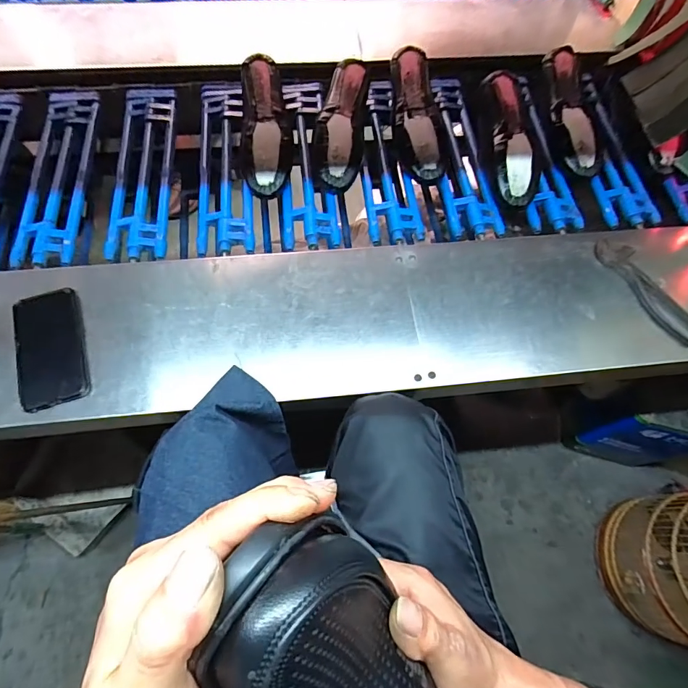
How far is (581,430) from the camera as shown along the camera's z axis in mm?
1234

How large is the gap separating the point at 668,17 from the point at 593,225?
0.423 meters

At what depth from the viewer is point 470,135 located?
0.821 m

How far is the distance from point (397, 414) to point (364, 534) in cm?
13.6

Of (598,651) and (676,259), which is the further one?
(598,651)

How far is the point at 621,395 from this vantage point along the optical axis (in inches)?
38.28

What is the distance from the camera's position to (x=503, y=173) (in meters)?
0.720

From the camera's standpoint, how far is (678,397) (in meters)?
0.892

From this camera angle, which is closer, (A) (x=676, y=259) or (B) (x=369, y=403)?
(B) (x=369, y=403)

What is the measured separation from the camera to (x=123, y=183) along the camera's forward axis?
2.408ft

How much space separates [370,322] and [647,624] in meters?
1.168

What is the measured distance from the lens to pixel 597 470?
1276mm

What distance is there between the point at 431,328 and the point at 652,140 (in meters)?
0.594

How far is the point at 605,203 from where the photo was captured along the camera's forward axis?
762 mm

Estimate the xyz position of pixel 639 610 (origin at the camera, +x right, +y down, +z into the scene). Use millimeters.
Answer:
(765, 692, 1069)

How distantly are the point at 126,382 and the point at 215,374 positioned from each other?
4.52 inches

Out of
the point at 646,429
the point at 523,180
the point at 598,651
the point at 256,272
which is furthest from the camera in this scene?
the point at 598,651

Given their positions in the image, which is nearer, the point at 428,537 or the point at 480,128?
the point at 428,537

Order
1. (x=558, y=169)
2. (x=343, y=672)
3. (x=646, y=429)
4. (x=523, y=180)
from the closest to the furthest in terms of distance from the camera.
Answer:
1. (x=343, y=672)
2. (x=523, y=180)
3. (x=558, y=169)
4. (x=646, y=429)

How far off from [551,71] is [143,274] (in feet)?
2.735

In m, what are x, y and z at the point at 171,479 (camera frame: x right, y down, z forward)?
(-0.194, 0.152, 0.463)

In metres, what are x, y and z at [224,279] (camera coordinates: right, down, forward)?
(-0.177, -0.096, 0.611)

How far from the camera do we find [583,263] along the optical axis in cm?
64.0
